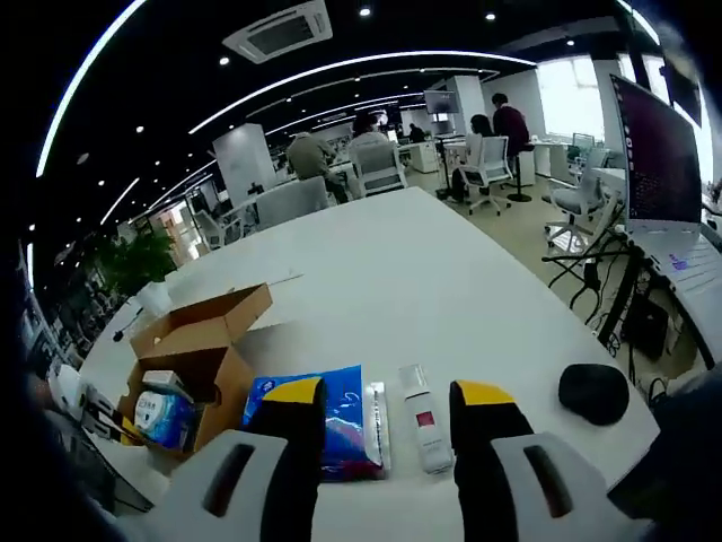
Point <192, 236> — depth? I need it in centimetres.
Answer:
around 396.0 cm
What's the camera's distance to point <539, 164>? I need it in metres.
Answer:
around 3.378 m
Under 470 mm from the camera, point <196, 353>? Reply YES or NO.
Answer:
YES
